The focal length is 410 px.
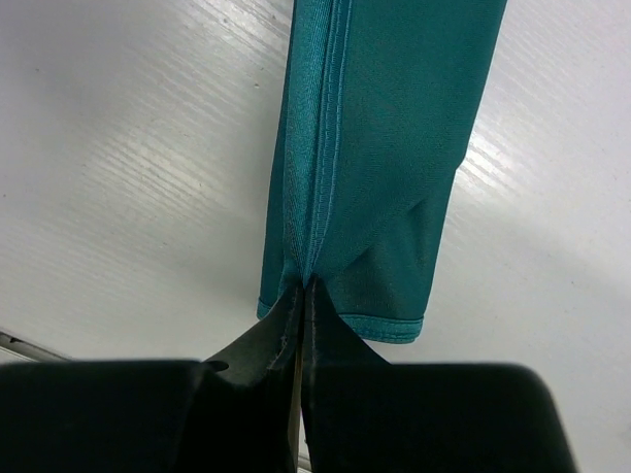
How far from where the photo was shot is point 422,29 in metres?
0.158

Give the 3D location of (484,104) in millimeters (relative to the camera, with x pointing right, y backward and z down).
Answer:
(73, -174, -57)

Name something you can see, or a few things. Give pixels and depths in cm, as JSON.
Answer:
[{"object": "case", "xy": [393, 141], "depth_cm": 16.8}]

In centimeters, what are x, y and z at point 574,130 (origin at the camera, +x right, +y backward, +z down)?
(11.7, -18.1, -4.8)

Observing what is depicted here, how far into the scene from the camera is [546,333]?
21.4 cm

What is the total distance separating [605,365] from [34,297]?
0.297 meters

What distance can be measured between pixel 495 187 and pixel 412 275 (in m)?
0.056

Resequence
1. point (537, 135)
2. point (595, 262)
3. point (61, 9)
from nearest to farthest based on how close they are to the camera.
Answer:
point (61, 9) → point (537, 135) → point (595, 262)

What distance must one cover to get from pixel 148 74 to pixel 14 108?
5.4 cm

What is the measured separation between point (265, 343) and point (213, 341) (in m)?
0.121

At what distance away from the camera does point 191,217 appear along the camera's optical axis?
0.179 m

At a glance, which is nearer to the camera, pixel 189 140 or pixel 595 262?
pixel 189 140

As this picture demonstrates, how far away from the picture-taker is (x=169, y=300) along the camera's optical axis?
7.49 inches

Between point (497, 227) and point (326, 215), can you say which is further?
point (497, 227)

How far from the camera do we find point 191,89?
162 millimetres

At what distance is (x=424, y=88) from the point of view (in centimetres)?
16.5

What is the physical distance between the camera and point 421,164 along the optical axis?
172 mm

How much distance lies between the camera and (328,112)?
6.25 inches
